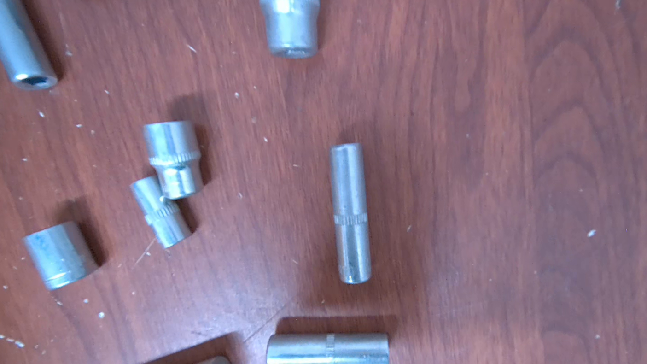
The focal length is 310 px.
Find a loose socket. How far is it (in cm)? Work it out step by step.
Pixel: (326, 351)
Opposite edges: (266, 351), (389, 350)
Apparent span = sqrt((389 - 266)**2 + (351 - 350)**2) = 123 px
Actual span ~ 4.6 cm
Distance from the camera = focal length * actual span / apparent span = 310 * 4.6 / 123 = 11.6 cm
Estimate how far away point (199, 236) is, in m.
0.117
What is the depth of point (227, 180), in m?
0.113
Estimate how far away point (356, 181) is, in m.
0.103
